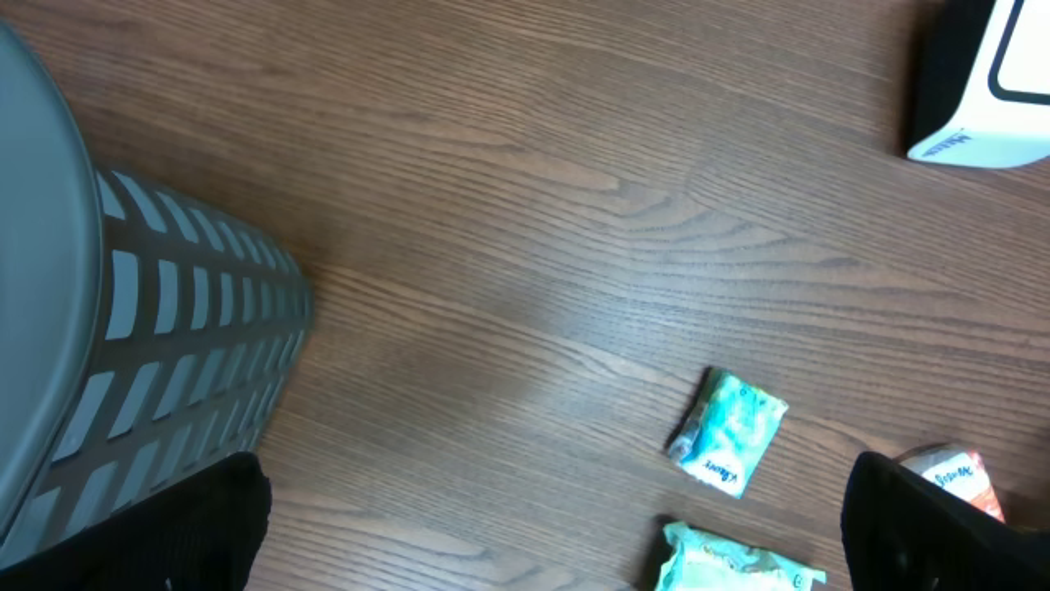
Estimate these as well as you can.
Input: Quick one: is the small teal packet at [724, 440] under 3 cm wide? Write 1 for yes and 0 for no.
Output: 0
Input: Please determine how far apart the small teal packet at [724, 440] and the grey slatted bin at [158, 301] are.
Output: 32 cm
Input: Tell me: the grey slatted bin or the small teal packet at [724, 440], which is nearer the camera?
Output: The grey slatted bin
